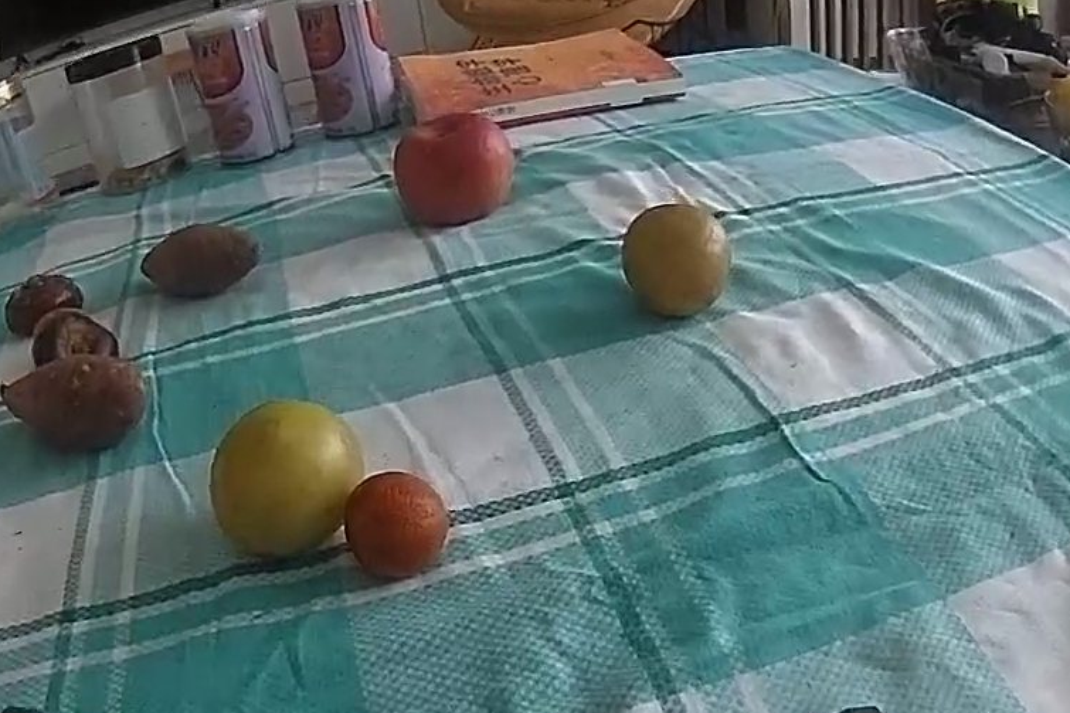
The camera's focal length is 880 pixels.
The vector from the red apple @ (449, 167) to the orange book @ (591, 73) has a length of 0.254 m.
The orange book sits 0.629 m from the camera.
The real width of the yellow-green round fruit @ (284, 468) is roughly 0.047 m.
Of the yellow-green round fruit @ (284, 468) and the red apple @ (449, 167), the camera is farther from the red apple.
